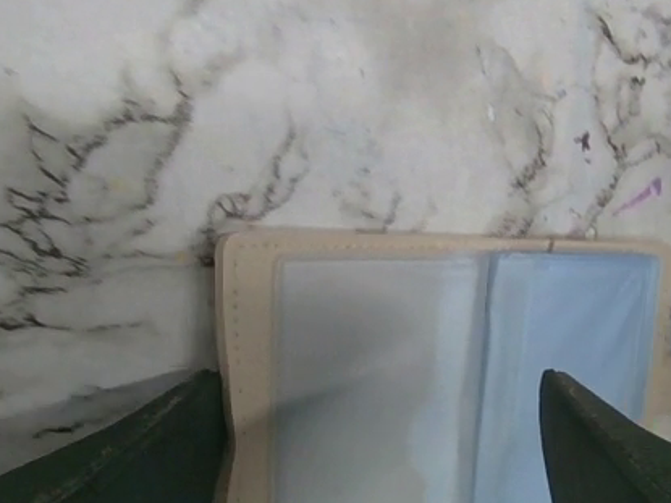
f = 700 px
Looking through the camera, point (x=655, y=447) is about 9.4 cm away.
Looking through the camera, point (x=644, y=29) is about 21.5 cm away.
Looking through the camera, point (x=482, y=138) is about 18.6 cm away.
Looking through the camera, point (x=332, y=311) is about 16.3 cm away.
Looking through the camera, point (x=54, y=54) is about 13.4 cm away.
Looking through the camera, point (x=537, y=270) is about 19.5 cm away.
